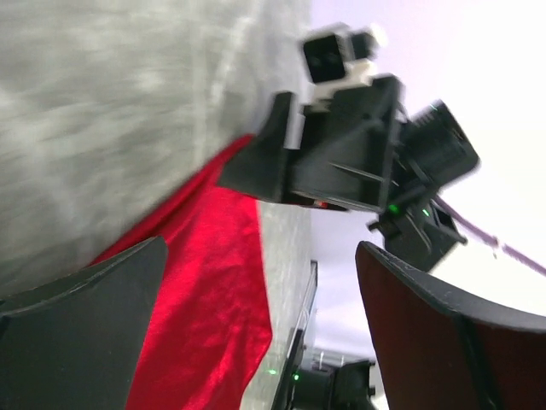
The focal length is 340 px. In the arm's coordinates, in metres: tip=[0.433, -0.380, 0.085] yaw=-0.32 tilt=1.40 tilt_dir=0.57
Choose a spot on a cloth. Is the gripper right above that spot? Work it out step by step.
Cloth: pixel (207, 341)
Where the gripper would land: (139, 240)
Gap right in the picture ≈ 0.089 m
Gap up in the picture ≈ -0.086 m
Picture right, in the arm's axes = (cos(yaw), sin(yaw)) = (cos(-0.32), sin(-0.32)) = (0.949, -0.315)
Picture up, in the arm's axes = (-sin(yaw), cos(yaw)) = (0.315, 0.949)
Move = gap right · picture right + gap up · picture up = 0.089 · (0.949, -0.315) + (-0.086) · (0.315, 0.949) = (0.057, -0.110) m
New position = tip + move = (0.433, -0.380) + (0.057, -0.110) = (0.490, -0.490) m
Distance to move = √(0.057² + (-0.110)²) = 0.124 m
Lined up (within 0.02 m)? 0.124 ≥ 0.02, so no
